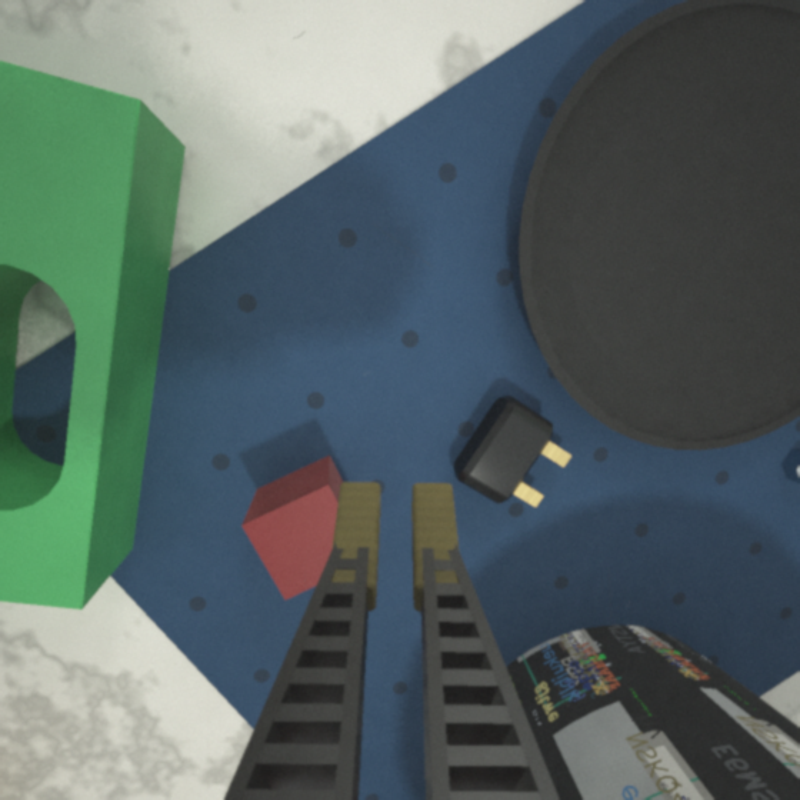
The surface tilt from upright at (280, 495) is 0 deg.
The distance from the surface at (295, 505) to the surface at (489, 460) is 0.08m.
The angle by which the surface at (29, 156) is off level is 0 deg.
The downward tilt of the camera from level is 76 deg.
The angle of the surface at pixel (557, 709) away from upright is 8 deg.
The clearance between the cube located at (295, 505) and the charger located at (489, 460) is 0.05m.
